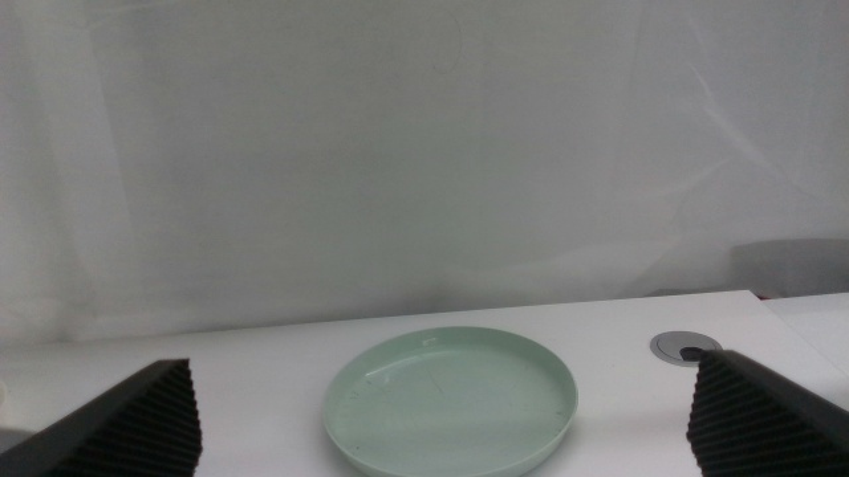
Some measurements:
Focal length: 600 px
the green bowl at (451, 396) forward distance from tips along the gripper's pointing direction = 29.0 cm
